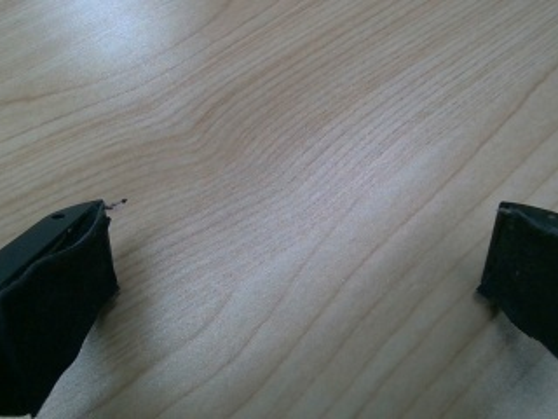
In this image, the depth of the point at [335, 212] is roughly 10.4 cm.
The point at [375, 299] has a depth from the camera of 9.5 cm.
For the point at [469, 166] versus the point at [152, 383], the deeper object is the point at [469, 166].
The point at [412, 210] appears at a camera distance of 10.5 cm.
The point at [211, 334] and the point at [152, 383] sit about 1.7 cm from each other.
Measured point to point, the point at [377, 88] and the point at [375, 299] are 6.8 cm apart.
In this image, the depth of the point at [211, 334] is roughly 8.9 cm.
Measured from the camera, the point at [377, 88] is 12.3 cm away.
